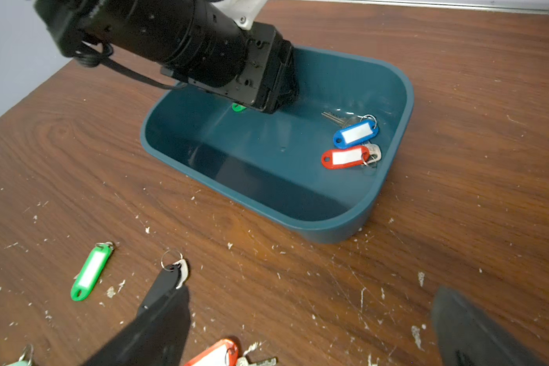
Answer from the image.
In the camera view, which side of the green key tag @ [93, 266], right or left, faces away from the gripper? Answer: Left
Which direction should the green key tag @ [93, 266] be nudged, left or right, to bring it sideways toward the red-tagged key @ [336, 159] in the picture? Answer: Right
